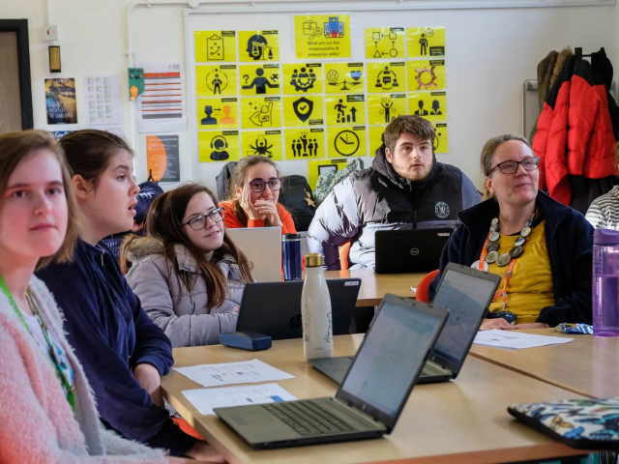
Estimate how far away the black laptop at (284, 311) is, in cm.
222.1
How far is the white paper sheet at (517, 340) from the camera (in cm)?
215.6
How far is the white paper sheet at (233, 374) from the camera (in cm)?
184.8
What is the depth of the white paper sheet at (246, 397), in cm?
162.2
